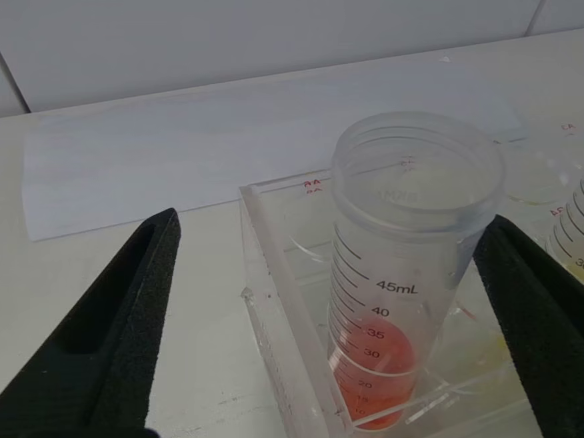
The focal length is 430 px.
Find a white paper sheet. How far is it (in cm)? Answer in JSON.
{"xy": [163, 153], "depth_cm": 25.8}
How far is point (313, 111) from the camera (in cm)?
28.8
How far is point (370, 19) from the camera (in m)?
0.32
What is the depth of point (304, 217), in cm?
23.1
